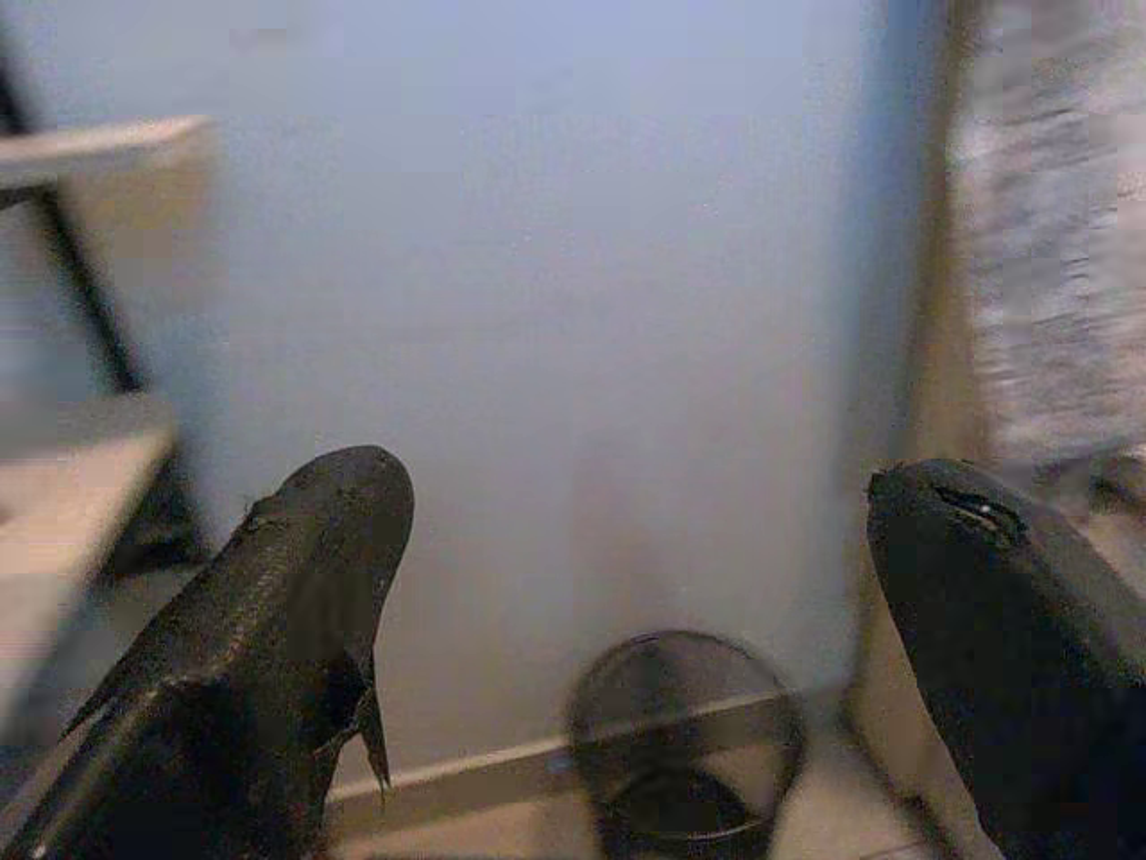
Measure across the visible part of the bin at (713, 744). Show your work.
True span ≈ 28.3 cm
Edge pixels: (568, 744), (803, 744)
Apparent span = 803 − 568 = 235 px
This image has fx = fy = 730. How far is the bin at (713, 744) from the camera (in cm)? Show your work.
Depth = focal length × true span / apparent span = 730 × 28.3 / 235 = 87.9 cm
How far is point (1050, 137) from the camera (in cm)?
55.1
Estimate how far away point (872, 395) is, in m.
0.827
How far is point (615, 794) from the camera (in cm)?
92.1
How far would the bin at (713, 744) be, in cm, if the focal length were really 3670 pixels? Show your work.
Depth = focal length × true span / apparent span = 3670 × 28.3 / 235 = 442.0 cm
